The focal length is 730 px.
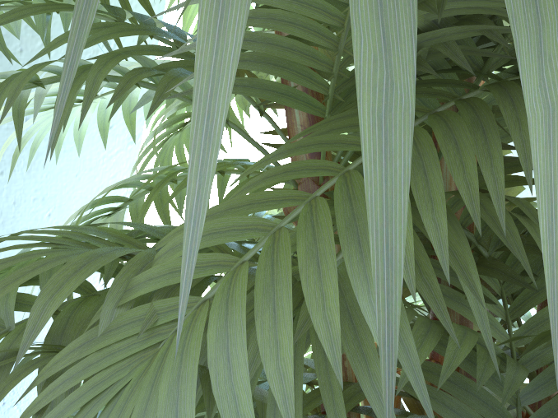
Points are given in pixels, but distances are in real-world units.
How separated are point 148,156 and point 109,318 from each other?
1.39ft

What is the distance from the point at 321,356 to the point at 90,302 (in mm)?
151

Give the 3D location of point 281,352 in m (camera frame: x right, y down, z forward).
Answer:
(0.00, 0.05, 0.27)

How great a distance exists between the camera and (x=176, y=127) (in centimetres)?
71

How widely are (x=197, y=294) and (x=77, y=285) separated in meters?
0.12

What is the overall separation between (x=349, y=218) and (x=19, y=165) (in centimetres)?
118

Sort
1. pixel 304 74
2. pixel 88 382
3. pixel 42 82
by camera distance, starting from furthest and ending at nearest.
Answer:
pixel 42 82 > pixel 304 74 > pixel 88 382

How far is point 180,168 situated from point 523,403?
11.6 inches

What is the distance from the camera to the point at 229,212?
13.4 inches

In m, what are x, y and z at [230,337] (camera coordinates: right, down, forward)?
(-0.02, 0.05, 0.28)

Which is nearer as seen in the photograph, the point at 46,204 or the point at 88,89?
the point at 88,89

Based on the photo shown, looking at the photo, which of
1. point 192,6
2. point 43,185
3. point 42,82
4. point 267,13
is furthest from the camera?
point 43,185

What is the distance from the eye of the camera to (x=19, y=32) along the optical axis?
61cm

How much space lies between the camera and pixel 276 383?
266 mm

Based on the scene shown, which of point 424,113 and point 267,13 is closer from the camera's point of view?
point 267,13

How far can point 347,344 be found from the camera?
33 centimetres

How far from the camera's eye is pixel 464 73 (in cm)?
47

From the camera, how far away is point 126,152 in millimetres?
1451

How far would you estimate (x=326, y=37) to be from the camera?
373mm

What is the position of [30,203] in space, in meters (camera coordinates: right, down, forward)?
(-0.50, -0.01, 1.44)

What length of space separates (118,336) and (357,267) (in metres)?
0.10

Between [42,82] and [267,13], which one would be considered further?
[42,82]

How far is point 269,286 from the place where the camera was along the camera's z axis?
292 mm
